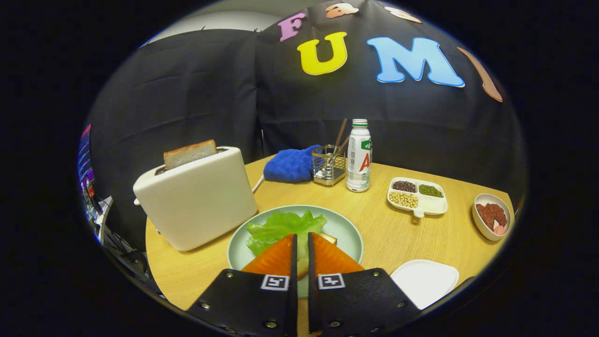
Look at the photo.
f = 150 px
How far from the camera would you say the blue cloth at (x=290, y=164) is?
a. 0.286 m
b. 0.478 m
b

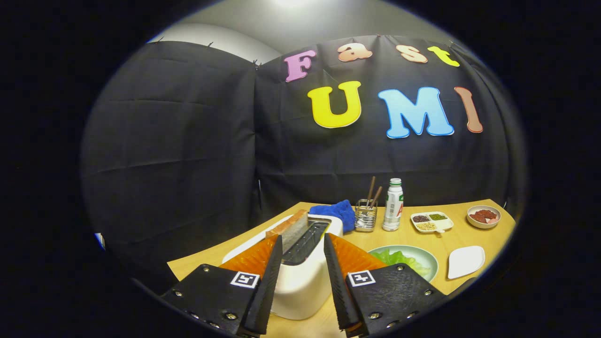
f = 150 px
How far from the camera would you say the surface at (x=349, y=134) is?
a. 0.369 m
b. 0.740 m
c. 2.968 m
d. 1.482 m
b

